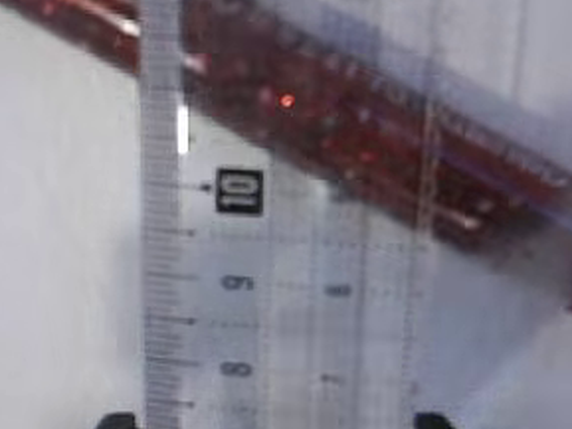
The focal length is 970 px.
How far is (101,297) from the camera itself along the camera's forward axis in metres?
0.13

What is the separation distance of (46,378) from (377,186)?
0.190 feet

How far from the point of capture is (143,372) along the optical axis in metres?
0.14

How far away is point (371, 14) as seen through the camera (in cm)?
11.1

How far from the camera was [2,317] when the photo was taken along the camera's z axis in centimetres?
13.7

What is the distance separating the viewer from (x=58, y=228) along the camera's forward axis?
0.430 ft

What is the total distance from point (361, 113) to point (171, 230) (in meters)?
0.03

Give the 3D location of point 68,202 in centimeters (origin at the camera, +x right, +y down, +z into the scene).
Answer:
(-2.9, -0.2, 13.0)

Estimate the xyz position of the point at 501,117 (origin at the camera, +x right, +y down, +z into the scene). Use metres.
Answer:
(0.026, -0.012, 0.117)

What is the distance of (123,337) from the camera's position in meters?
0.14

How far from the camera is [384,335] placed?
121mm

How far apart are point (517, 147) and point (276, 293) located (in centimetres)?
3.3

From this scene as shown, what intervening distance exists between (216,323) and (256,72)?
31mm

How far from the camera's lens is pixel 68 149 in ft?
0.42

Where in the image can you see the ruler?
(278, 293)
